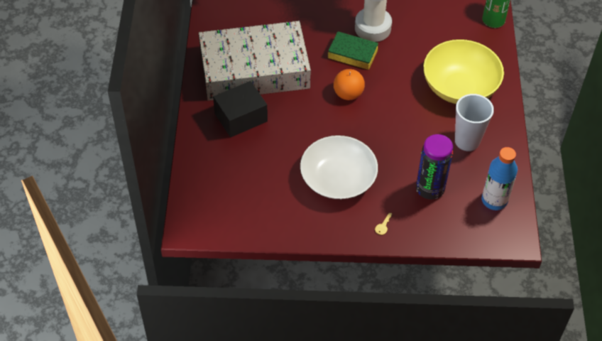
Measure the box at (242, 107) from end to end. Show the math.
Actual span ≈ 10.3 cm
Endpoints: (218, 118), (262, 99)
Span in the image = sqrt((262 - 218)^2 + (118 - 99)^2) = 48 px
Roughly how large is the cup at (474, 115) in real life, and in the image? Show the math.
Actual span ≈ 11.8 cm
Endpoints: (473, 150), (475, 95)
Span in the image = sqrt((475 - 473)^2 + (150 - 95)^2) = 55 px
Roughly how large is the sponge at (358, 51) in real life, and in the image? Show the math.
Actual span ≈ 9.9 cm
Endpoints: (331, 44), (374, 56)
Span in the image = sqrt((374 - 331)^2 + (56 - 44)^2) = 45 px
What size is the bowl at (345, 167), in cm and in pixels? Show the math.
Actual span ≈ 15.7 cm
Endpoints: (300, 167), (377, 167)
Span in the image = 377 - 300 = 77 px
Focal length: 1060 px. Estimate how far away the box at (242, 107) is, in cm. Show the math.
Distance = focal length * actual span / span in the image = 1060 * 10.3 / 48 = 227.5 cm
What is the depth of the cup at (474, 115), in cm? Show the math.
Distance = focal length * actual span / span in the image = 1060 * 11.8 / 55 = 227.4 cm
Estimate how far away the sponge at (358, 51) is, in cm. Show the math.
Distance = focal length * actual span / span in the image = 1060 * 9.9 / 45 = 233.2 cm
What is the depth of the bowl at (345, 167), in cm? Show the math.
Distance = focal length * actual span / span in the image = 1060 * 15.7 / 77 = 216.1 cm
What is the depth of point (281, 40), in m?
2.340
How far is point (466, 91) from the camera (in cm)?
233.8
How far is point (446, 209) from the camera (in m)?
2.159
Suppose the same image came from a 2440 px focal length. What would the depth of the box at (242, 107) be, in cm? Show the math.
Distance = focal length * actual span / span in the image = 2440 * 10.3 / 48 = 523.6 cm
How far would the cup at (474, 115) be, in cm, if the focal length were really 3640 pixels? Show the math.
Distance = focal length * actual span / span in the image = 3640 * 11.8 / 55 = 780.9 cm
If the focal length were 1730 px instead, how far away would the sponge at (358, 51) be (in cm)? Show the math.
Distance = focal length * actual span / span in the image = 1730 * 9.9 / 45 = 380.6 cm
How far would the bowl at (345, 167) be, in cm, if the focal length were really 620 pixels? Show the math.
Distance = focal length * actual span / span in the image = 620 * 15.7 / 77 = 126.4 cm
